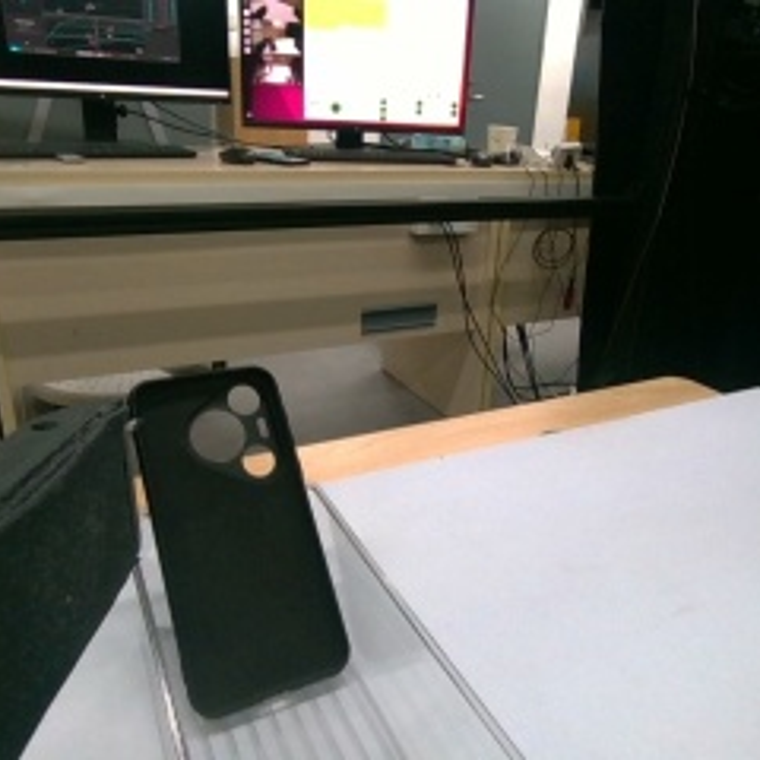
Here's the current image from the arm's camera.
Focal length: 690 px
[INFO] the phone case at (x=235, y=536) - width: 7.6 centimeters
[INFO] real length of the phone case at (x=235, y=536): 16.4 centimeters
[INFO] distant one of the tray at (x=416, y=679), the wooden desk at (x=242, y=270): the wooden desk
